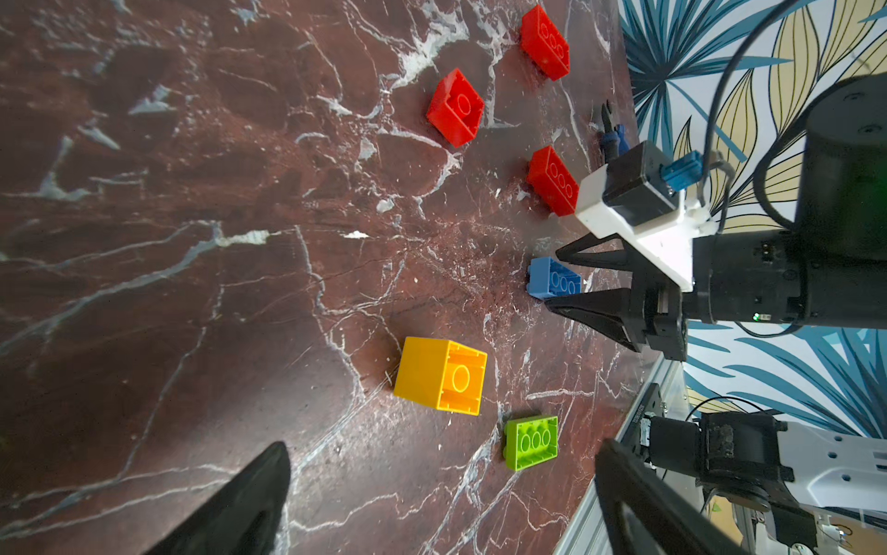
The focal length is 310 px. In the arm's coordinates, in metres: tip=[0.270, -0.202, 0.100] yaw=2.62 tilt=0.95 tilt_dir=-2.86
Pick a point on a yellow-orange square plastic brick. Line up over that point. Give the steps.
Yellow-orange square plastic brick: at (441, 366)
Going straight down, the gripper lands at: (324, 404)
Error right in the picture: about 0.043 m
Error up in the picture: about 0.016 m
Picture right, in the arm's axes = (cos(yaw), sin(yaw)) = (cos(2.62), sin(2.62)) = (-0.867, 0.498)
Picture up, in the arm's axes = (-sin(yaw), cos(yaw)) = (-0.498, -0.867)
Move = error right * picture right + error up * picture up = 0.043 * (-0.867, 0.498) + 0.016 * (-0.498, -0.867) = (-0.045, 0.008) m
Target = tip + move = (0.270, -0.202) + (-0.045, 0.008) = (0.225, -0.194) m
Distance to move = sqrt((-0.045)^2 + 0.008^2) = 0.046 m
Lined up already (within 0.02 m)? 0.046 >= 0.02, so no
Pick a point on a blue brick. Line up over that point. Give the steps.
Blue brick: at (555, 280)
Going straight down, the gripper lands at: (324, 404)
Error right in the picture: about 0.203 m
Error up in the picture: about 0.075 m
Picture right, in the arm's axes = (cos(yaw), sin(yaw)) = (cos(2.62), sin(2.62)) = (-0.867, 0.498)
Picture up, in the arm's axes = (-sin(yaw), cos(yaw)) = (-0.498, -0.867)
Move = error right * picture right + error up * picture up = 0.203 * (-0.867, 0.498) + 0.075 * (-0.498, -0.867) = (-0.213, 0.036) m
Target = tip + move = (0.270, -0.202) + (-0.213, 0.036) = (0.057, -0.166) m
Distance to move = sqrt((-0.213)^2 + 0.036^2) = 0.216 m
Lined up already (within 0.02 m)? 0.216 >= 0.02, so no
